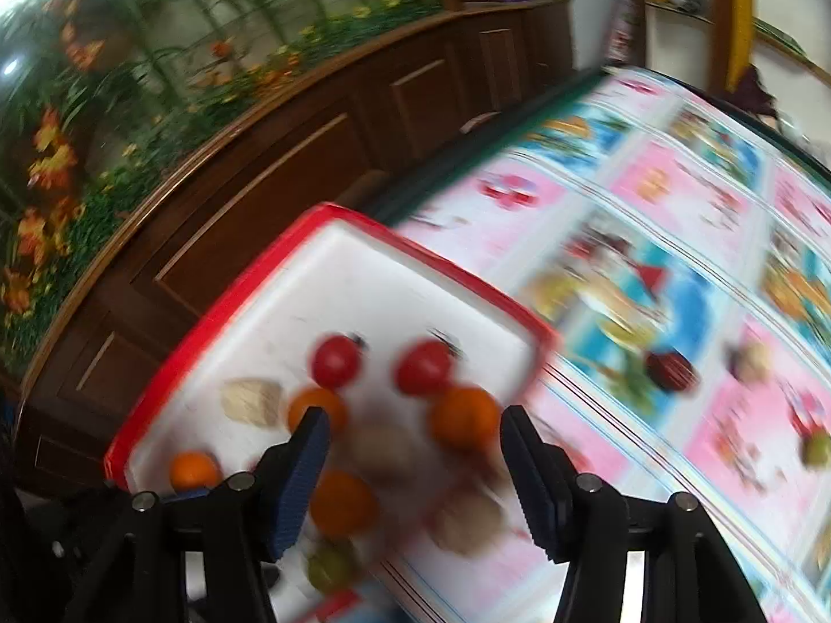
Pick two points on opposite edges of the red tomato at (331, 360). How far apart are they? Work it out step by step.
Physical size ≈ 2.8 cm
Endpoints: (312, 357), (361, 366)
Size in pixels = √((361 − 312)² + (366 − 357)²) = 50 px
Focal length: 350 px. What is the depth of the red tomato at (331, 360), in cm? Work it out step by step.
Depth = focal length × physical size ÷ size in pixels = 350 × 2.8 ÷ 50 = 19.6 cm
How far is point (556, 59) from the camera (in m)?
1.040
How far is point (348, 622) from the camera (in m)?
0.140
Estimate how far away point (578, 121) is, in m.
0.278
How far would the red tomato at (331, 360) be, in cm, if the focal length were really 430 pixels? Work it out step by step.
Depth = focal length × physical size ÷ size in pixels = 430 × 2.8 ÷ 50 = 24.1 cm
